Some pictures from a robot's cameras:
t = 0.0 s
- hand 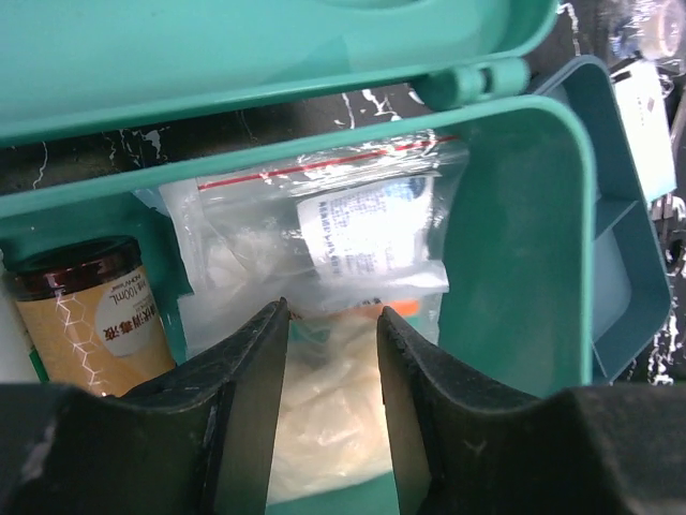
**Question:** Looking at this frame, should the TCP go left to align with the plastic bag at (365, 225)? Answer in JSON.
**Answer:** {"value": false}

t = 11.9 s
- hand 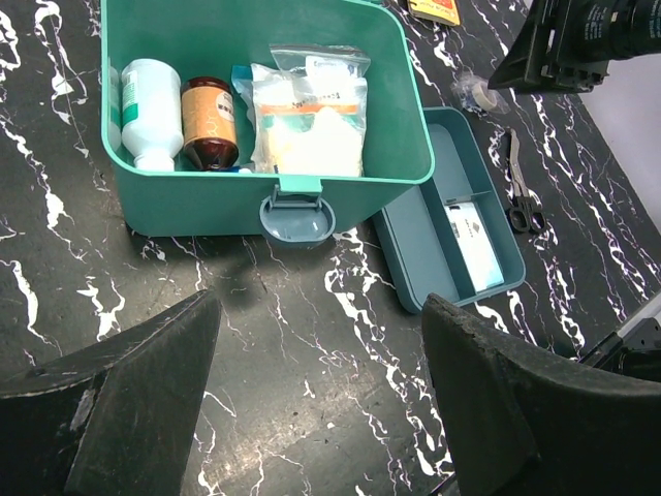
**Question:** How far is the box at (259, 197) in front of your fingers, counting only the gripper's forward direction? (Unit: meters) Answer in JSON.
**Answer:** {"value_m": 0.117}

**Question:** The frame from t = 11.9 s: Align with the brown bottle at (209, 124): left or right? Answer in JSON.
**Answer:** {"value": "left"}

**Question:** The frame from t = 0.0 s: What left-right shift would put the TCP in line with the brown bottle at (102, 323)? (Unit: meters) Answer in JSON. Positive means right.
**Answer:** {"right_m": -0.079}

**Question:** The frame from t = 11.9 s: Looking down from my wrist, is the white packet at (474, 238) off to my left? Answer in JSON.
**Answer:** {"value": false}

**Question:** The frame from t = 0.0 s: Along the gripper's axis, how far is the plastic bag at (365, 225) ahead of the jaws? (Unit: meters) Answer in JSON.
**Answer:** {"value_m": 0.015}

